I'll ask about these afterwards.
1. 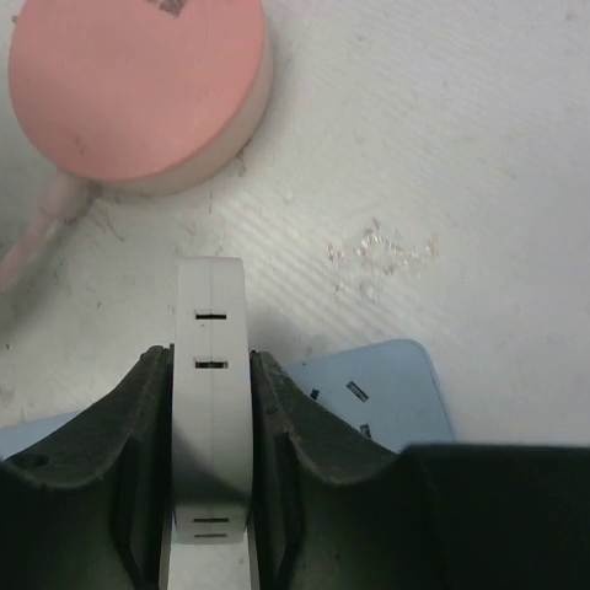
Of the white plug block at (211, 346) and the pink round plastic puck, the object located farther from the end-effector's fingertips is the pink round plastic puck.
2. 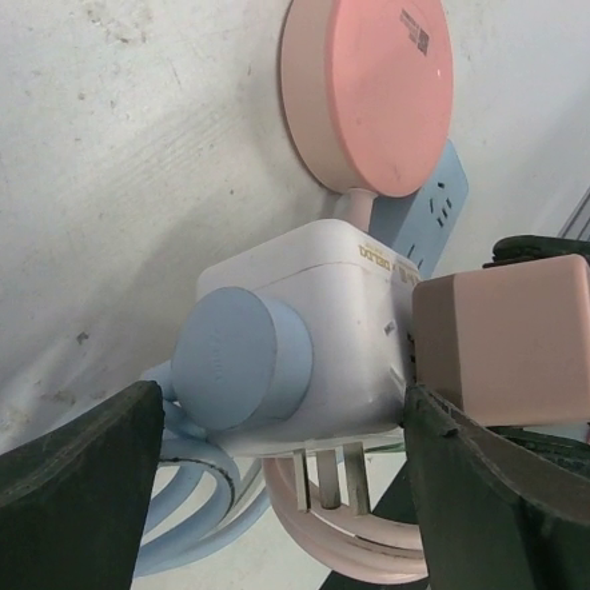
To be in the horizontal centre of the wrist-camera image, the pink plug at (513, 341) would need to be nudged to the left.
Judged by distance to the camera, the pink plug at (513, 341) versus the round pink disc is closer.
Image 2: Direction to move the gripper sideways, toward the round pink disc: right.
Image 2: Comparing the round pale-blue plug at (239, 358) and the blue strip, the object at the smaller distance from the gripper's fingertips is the round pale-blue plug.
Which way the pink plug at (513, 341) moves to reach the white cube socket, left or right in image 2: left.
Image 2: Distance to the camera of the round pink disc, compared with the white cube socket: farther.
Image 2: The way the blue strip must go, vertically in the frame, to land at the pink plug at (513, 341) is down.
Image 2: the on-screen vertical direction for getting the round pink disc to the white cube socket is down
